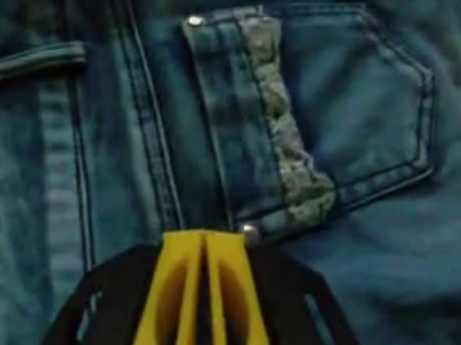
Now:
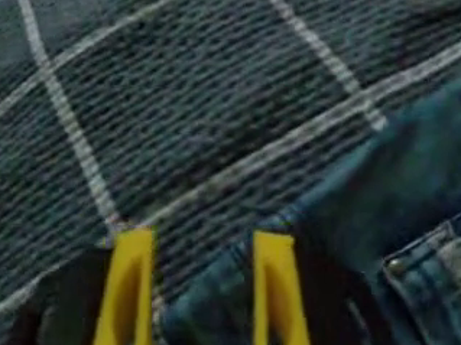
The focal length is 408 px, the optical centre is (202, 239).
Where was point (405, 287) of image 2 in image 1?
[194, 36]
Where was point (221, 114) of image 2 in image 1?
out of view
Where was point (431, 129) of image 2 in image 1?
out of view
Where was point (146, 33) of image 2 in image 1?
out of view
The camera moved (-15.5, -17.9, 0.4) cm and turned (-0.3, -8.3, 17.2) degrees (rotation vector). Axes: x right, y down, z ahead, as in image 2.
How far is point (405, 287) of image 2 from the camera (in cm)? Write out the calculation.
Match in image 1: (194, 36)
Lens distortion: too large to triangulate
Depth by eye ~ 27.3 cm
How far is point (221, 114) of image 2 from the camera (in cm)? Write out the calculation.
Match in image 1: out of view, so can't triangulate
Depth by eye ~ 35.8 cm
